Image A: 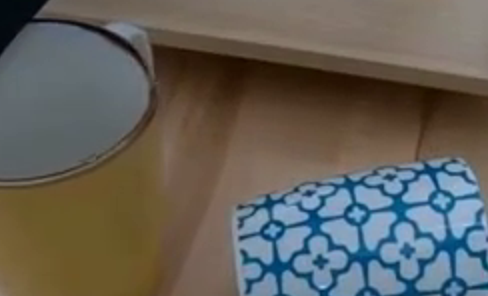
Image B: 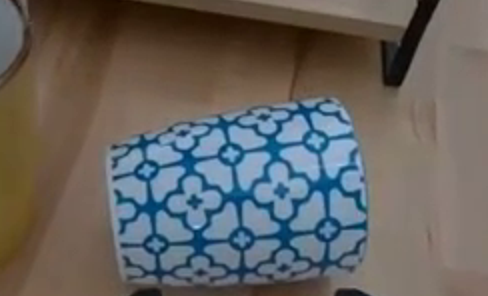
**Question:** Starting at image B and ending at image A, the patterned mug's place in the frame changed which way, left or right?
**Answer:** right

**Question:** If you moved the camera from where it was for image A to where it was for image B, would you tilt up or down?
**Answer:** down

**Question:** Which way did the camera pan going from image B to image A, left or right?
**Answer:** left

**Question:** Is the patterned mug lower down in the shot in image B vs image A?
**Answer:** no

